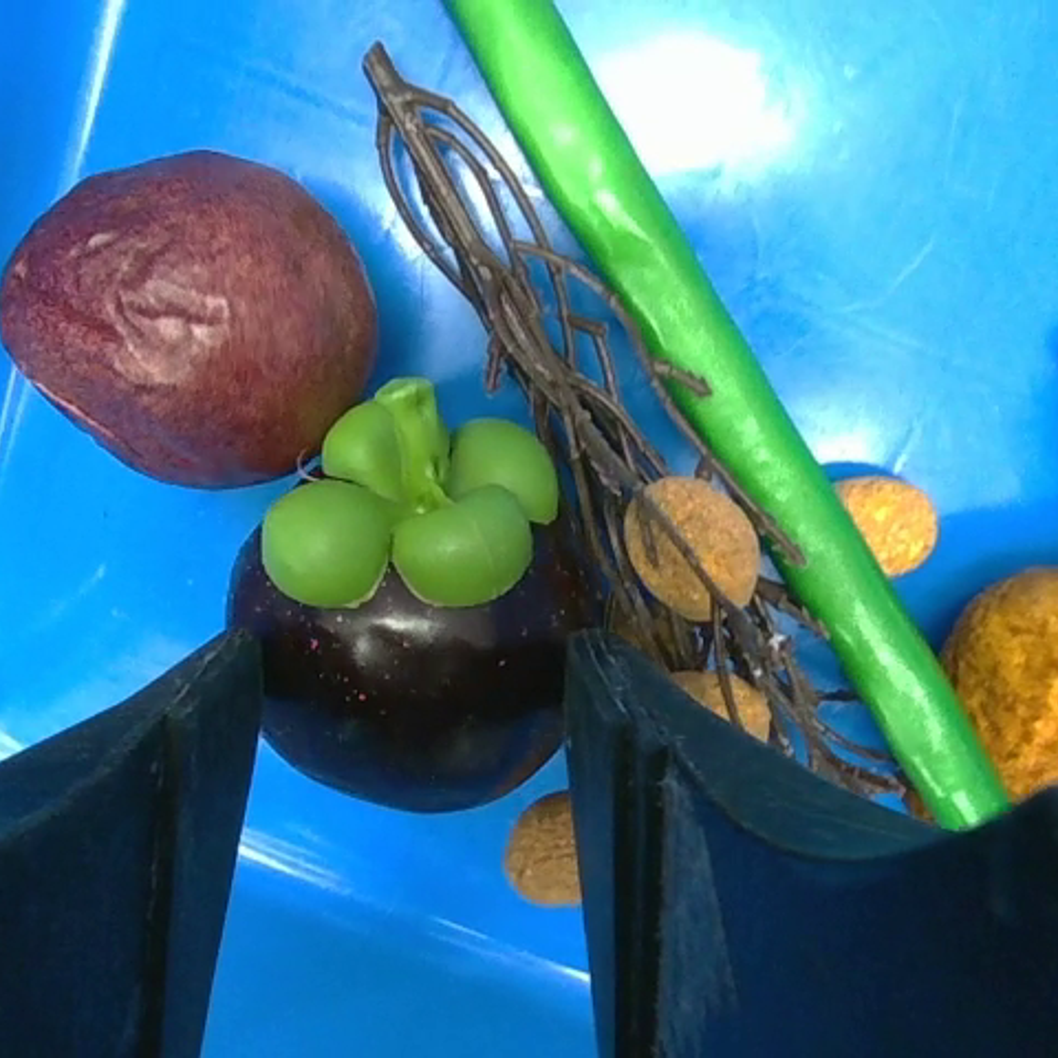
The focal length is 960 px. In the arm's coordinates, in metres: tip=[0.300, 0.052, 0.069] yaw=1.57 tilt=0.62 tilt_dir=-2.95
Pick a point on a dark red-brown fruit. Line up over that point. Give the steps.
Dark red-brown fruit: at (188, 325)
Where the gripper would land: (413, 648)
Gap right in the image: about -0.033 m
Gap up in the image: about 0.049 m
Image right, in the arm's axes = (cos(yaw), sin(yaw)) = (cos(1.57), sin(1.57)) = (0.001, 1.000)
Image up, in the arm's axes = (-sin(yaw), cos(yaw)) = (-1.000, 0.001)
Move = gap right * image right + gap up * image up = -0.033 * (0.001, 1.000) + 0.049 * (-1.000, 0.001) = (-0.049, -0.033) m
New position = tip + move = (0.300, 0.052) + (-0.049, -0.033) = (0.251, 0.019) m
Distance to move = sqrt((-0.049)^2 + (-0.033)^2) = 0.059 m
Lined up before the move (within 0.02 m)? 0.059 >= 0.02, so no
